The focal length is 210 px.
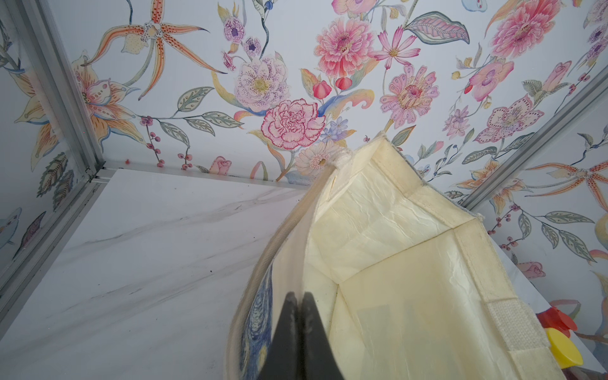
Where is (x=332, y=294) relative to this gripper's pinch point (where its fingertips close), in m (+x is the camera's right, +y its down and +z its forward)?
(0.055, 0.131, 0.283)

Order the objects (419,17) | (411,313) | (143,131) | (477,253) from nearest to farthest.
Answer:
1. (477,253)
2. (411,313)
3. (419,17)
4. (143,131)

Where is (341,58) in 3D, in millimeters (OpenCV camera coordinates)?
(85, -249, 447)

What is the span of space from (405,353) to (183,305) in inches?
12.76

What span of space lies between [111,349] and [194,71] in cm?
43.3

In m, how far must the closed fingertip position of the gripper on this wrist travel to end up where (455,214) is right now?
0.21

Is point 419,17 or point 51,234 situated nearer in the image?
point 51,234

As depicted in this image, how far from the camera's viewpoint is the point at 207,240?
1.385ft

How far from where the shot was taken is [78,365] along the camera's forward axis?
26.2 cm

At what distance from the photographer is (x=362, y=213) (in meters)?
0.28

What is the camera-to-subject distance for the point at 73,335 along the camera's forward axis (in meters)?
0.28

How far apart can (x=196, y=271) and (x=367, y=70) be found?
514 mm

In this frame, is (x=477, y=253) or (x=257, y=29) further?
(x=257, y=29)

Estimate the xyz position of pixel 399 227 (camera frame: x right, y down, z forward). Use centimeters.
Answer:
(12.4, 4.9, 26.8)

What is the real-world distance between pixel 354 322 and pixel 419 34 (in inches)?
21.10

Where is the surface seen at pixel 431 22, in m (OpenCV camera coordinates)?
(0.266, -0.310, 0.433)

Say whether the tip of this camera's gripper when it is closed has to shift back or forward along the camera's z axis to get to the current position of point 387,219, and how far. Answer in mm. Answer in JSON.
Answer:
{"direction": "forward", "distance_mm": 175}

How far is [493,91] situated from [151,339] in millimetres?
873

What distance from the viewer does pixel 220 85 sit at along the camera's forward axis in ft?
1.44

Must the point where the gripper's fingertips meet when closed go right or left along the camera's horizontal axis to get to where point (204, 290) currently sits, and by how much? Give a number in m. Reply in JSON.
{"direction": "left", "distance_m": 0.163}

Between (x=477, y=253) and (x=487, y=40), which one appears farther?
(x=487, y=40)

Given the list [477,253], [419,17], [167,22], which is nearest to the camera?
[477,253]

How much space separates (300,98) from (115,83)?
1.186 ft

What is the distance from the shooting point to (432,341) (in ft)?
0.79

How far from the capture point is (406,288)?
0.28m

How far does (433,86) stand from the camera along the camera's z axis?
526mm

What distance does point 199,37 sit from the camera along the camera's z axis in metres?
0.38
